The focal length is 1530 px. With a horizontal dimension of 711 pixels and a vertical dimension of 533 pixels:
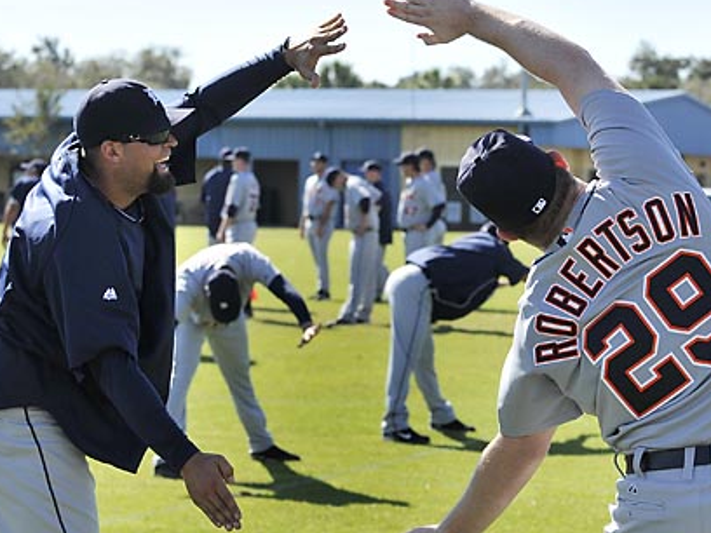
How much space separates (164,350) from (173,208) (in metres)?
0.58

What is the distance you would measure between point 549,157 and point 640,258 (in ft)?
1.41

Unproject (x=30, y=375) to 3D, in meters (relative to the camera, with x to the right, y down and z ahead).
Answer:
(-1.17, 0.39, 5.50)

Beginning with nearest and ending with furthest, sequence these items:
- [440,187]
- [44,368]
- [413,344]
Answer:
1. [44,368]
2. [413,344]
3. [440,187]

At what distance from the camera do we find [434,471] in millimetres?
12578

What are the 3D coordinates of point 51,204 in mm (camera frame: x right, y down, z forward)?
(-1075, -219, 5421)

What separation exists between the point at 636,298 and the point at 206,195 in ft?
78.0

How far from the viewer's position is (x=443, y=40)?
16.4 feet

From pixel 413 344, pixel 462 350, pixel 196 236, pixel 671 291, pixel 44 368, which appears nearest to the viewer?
pixel 671 291

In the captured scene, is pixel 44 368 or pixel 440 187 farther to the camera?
pixel 440 187

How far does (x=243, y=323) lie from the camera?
12758 mm

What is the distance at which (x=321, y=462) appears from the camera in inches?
511

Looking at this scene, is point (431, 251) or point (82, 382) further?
point (431, 251)

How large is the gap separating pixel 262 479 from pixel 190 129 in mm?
6454

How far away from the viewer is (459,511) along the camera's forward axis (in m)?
4.95

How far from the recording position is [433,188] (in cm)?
2515

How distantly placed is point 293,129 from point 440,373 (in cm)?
5130

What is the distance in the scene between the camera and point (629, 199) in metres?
4.60

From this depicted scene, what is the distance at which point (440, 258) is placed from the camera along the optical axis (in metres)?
13.9

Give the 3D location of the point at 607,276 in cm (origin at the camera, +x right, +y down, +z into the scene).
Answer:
(75, 3, 457)

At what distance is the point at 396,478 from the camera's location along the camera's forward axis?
12.2 metres

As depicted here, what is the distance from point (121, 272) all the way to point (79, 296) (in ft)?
0.60

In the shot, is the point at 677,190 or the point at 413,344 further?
the point at 413,344
